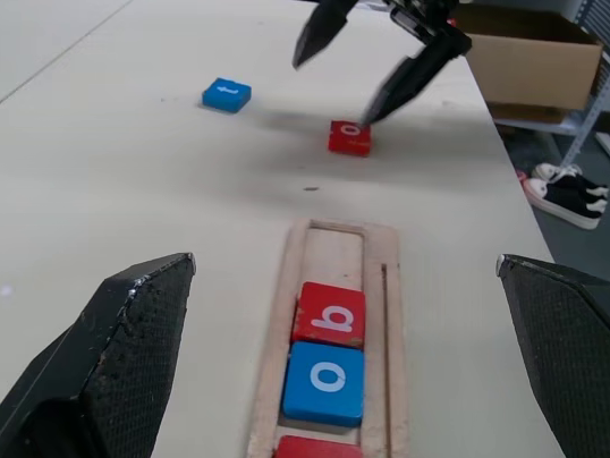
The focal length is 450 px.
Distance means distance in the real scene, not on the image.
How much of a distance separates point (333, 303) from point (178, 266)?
0.120 m

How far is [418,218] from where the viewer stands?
0.890 ft

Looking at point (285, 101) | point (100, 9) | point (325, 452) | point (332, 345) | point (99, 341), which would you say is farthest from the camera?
point (100, 9)

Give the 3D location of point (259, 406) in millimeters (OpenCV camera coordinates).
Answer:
(-17, 68, 168)

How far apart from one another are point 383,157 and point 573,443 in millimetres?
263

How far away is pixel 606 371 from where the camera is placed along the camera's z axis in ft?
0.219

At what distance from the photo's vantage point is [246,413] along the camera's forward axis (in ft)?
0.550

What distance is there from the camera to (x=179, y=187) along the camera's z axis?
0.265 m

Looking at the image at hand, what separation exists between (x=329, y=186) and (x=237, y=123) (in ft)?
0.314

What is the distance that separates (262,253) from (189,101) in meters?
0.175

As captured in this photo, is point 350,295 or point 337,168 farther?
point 337,168

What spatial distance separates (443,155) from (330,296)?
180 mm

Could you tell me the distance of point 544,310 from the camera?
0.271 feet

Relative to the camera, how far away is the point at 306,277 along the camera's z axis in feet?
0.728

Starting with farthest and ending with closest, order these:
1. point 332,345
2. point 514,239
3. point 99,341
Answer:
point 514,239, point 332,345, point 99,341

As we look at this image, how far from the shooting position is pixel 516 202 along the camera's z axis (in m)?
0.299

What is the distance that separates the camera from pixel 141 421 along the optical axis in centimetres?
7.2

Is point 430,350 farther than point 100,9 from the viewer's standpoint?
No

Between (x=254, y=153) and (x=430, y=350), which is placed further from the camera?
(x=254, y=153)

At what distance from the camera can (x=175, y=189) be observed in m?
0.263

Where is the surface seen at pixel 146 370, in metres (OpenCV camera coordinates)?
(-0.026, 0.024, 0.074)

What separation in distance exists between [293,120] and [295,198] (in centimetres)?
10.0

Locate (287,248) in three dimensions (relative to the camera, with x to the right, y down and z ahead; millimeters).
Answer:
(-9, 11, 234)
